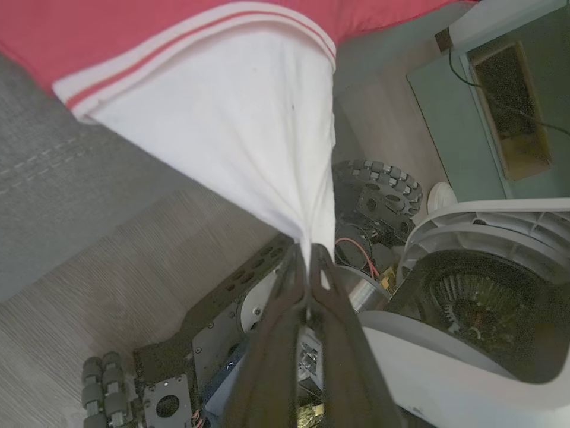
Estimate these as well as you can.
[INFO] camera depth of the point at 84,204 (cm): 18
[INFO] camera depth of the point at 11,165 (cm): 15
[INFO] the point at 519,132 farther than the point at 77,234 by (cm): 61
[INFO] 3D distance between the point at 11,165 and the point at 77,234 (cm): 6
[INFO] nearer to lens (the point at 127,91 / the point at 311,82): point at 127,91
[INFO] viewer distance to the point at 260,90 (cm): 13
